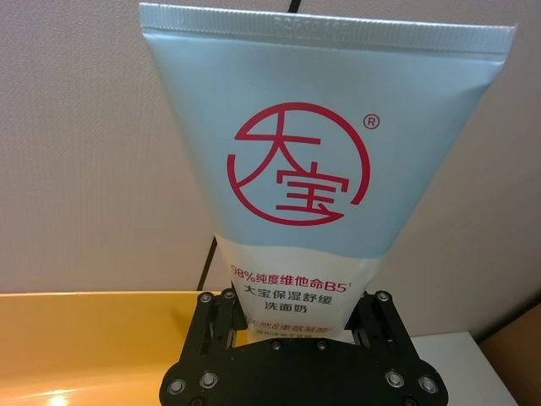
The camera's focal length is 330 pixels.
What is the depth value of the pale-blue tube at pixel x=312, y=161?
7.6 centimetres.
